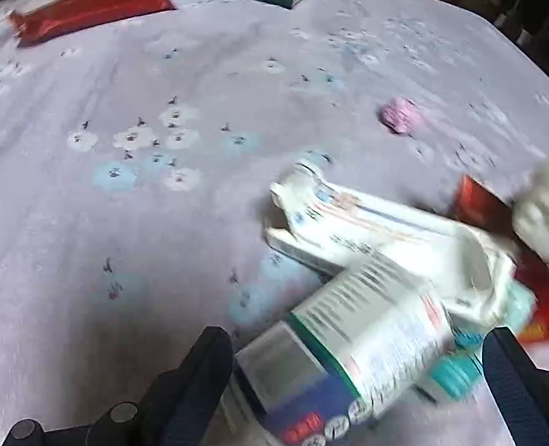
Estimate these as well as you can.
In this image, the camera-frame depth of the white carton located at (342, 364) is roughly 10.7 cm.
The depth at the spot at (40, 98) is 24.0 cm.
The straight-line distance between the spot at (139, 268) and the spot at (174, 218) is 3.4 cm.
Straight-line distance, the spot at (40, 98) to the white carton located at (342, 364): 27.2 cm.
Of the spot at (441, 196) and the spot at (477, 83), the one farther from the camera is the spot at (477, 83).
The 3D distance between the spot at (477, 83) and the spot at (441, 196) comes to 23.6 cm.
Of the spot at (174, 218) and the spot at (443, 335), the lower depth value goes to the spot at (443, 335).
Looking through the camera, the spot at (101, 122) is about 23.3 cm away.
